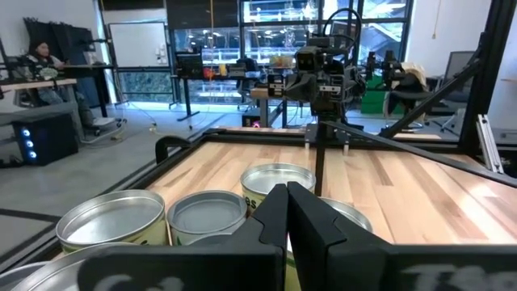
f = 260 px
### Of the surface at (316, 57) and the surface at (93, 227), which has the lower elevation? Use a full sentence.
Of the surface at (316, 57) and the surface at (93, 227), the surface at (93, 227) is lower.

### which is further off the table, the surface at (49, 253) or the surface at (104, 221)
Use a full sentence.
The one that's higher is the surface at (104, 221).

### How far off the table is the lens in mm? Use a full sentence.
The camera is 261 mm above the table.

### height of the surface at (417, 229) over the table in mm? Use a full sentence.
Relative to the table, the height of the surface at (417, 229) is 0 mm.

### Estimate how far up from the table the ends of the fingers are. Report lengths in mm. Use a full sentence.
To bring its tips level with the table, the hand must descend 205 mm.

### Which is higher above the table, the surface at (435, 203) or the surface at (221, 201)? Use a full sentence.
Of the surface at (435, 203) and the surface at (221, 201), the surface at (221, 201) is higher.

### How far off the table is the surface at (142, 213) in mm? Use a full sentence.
Relative to the table, the height of the surface at (142, 213) is 152 mm.

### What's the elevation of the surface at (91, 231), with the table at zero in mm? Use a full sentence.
The surface at (91, 231) is 153 mm above the table.

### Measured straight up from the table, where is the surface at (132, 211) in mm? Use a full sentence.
The surface at (132, 211) is 151 mm above the table.

